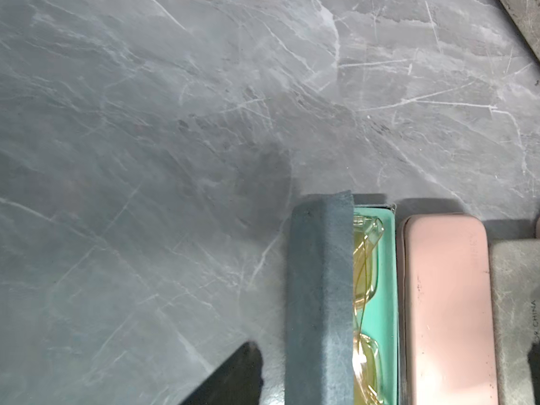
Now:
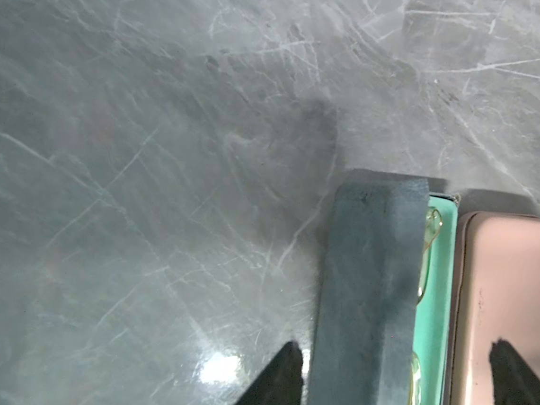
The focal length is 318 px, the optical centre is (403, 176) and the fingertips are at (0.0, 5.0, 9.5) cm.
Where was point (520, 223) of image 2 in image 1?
[445, 219]
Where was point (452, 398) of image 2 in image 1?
[407, 372]
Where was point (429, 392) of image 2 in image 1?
[388, 370]
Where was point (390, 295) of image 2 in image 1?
[330, 278]
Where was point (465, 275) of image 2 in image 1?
[406, 267]
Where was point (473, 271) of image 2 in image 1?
[410, 263]
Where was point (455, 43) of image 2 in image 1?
[381, 85]
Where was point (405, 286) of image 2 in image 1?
[341, 270]
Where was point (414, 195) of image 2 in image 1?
[342, 202]
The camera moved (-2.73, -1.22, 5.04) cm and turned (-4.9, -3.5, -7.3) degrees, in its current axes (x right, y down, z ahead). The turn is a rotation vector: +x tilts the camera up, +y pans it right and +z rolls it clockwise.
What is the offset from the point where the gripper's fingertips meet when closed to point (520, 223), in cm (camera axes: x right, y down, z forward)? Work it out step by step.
In image 1: (445, 219)
Lens distortion: small
Without the rotation = (445, 219) rotated by (4.9, 3.5, 7.3) degrees = (460, 198)
Parallax in x = 460 - 520 = -60 px
Pixels from centre = 460 - 403 = 57 px
Depth = (focal length * move right - pixels from centre * move ahead) / parallax = (318 * (-2.73) - 57 * 5.04) / (-60) = (-868.14 - 287.28) / (-60) = -1155.42 / (-60) = 19.3 cm
Right of the camera ≈ 7.1 cm
Down from the camera ≈ 2.6 cm
From the fingertips = (right, down, depth) - fingertips = (7.1, 2.6, 19.3) - (0.0, 5.0, 9.5) = (7.1, -2.4, 9.8) cm
Between the fingers? no
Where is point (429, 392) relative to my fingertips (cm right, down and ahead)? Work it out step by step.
In image 1: (388, 370)
Lens distortion: small
Without the rotation = (388, 370) rotated by (4.9, 3.5, 7.3) degrees = (386, 332)
Parallax in y = 332 - 392 = -60 px
Pixels from centre = 332 - 176 = 156 px
Depth = (focal length * move down - pixels from centre * move ahead) / parallax = (318 * (-1.22) - 156 * 5.04) / (-60) = (-387.96 - 786.24) / (-60) = -1174.2 / (-60) = 19.6 cm
Right of the camera ≈ 1.6 cm
Down from the camera ≈ 12.5 cm
From the fingertips = (right, down, depth) - fingertips = (1.6, 12.5, 19.6) - (0.0, 5.0, 9.5) = (1.6, 7.5, 10.1) cm
Between the fingers? no
